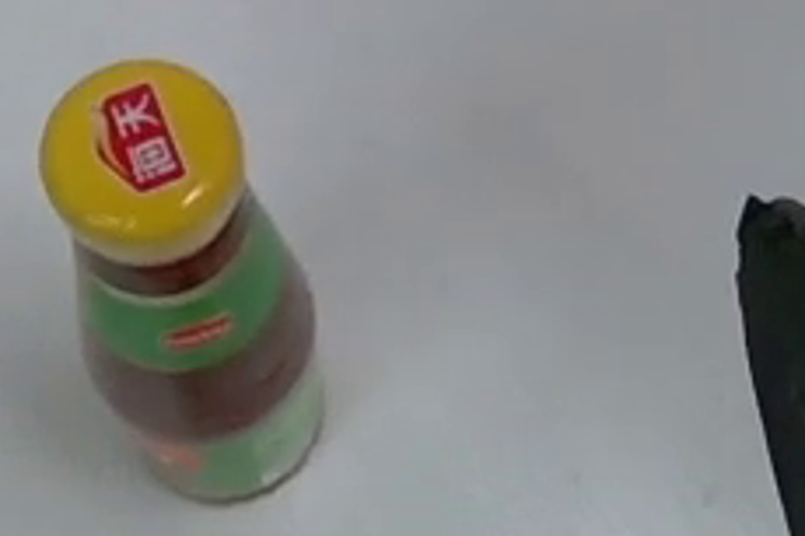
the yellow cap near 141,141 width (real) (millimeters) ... 32
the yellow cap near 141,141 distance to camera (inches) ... 8.8
